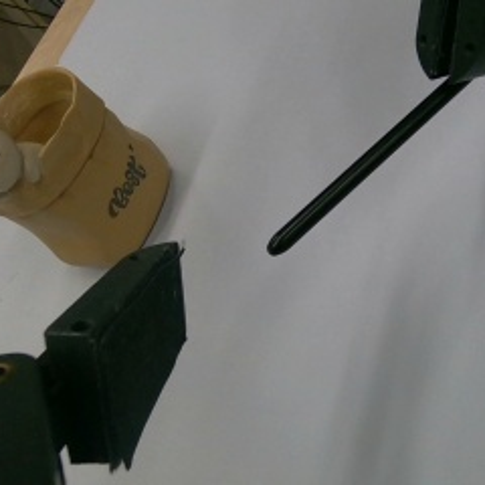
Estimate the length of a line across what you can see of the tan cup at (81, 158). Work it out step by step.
Actual size ≈ 7.0 cm
Edge pixels: (25, 225), (116, 117)
Apparent size = √((116 − 25)² + (225 − 117)²) = 141 px
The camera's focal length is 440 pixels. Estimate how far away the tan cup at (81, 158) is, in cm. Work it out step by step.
Depth = focal length × actual size ÷ apparent size = 440 × 7.0 ÷ 141 = 21.8 cm
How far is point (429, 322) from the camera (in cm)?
17.7
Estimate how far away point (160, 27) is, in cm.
34.7
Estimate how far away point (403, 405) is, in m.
0.17
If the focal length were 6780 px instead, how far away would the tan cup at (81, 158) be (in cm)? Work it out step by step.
Depth = focal length × actual size ÷ apparent size = 6780 × 7.0 ÷ 141 = 336.6 cm
